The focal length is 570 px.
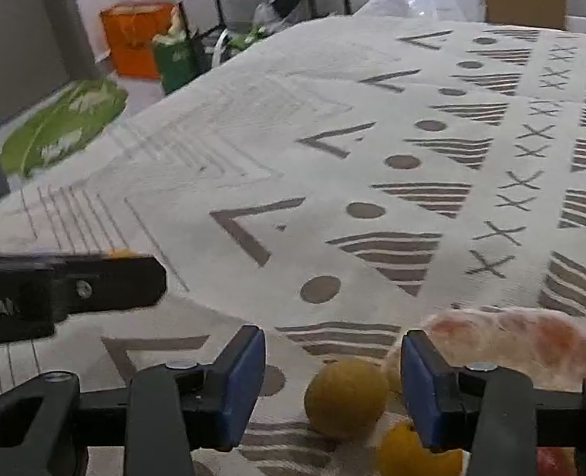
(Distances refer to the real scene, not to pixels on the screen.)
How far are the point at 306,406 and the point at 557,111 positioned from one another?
234mm

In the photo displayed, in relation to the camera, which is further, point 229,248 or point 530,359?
point 229,248

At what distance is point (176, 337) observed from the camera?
22.9cm

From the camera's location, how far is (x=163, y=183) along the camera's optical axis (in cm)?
32.0

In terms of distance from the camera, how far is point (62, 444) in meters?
0.075

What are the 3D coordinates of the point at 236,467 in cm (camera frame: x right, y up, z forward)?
(-1.9, -7.5, 17.8)

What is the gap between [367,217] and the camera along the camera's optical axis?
26.0cm

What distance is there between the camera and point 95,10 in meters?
2.520

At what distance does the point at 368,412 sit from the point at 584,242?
11.8cm

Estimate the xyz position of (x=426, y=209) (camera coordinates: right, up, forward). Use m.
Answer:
(0.060, 0.013, 0.258)

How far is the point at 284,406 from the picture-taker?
196mm

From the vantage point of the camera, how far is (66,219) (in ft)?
1.027

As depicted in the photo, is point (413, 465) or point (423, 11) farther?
point (423, 11)

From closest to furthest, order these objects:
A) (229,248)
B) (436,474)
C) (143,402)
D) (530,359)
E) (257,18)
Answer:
(143,402), (436,474), (530,359), (229,248), (257,18)

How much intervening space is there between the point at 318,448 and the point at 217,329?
0.069m

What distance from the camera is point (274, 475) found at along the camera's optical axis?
174 millimetres

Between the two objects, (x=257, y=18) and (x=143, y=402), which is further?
(x=257, y=18)

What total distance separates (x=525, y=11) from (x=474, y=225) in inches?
58.14

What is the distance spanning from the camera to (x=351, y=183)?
28.6 cm

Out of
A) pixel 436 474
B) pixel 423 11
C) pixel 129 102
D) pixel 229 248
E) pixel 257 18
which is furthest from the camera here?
pixel 129 102

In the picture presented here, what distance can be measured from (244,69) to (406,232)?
0.258m

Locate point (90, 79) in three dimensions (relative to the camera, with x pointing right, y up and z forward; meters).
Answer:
(-1.002, 0.763, 2.631)

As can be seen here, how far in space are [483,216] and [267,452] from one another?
138mm
